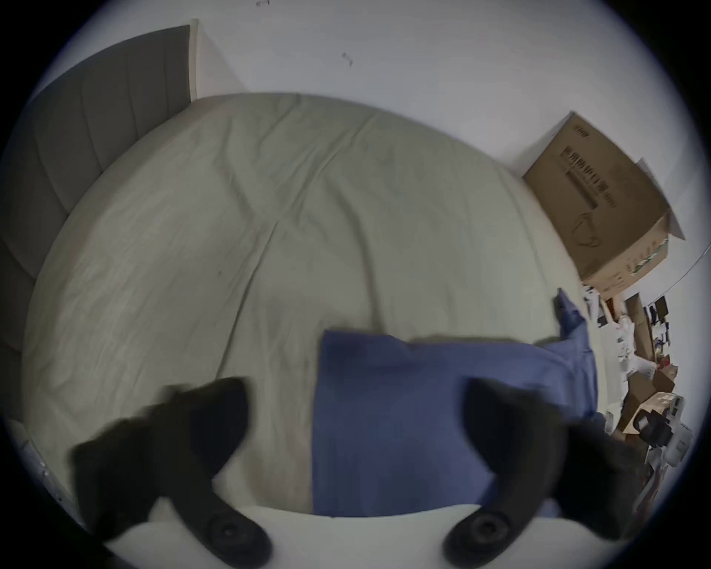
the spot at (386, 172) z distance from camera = 13in
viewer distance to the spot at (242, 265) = 8in
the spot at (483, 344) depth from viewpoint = 8in
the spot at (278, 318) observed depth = 7in
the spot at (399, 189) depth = 13in
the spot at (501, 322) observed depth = 10in
